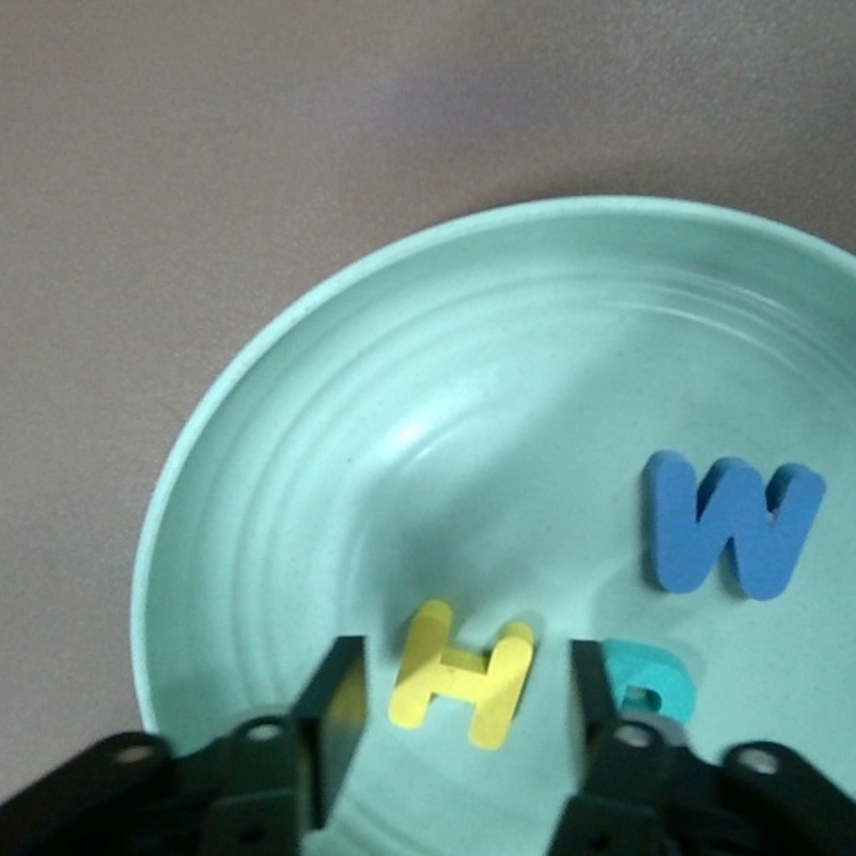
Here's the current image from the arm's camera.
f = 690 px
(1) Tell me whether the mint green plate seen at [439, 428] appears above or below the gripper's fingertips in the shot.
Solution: Above
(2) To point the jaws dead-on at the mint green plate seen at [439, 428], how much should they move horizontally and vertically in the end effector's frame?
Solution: Left 0.006 m, up 0.064 m
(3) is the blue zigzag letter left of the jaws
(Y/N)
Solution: N
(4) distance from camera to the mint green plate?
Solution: 0.159 m
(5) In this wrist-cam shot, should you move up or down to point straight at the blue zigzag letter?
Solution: Up
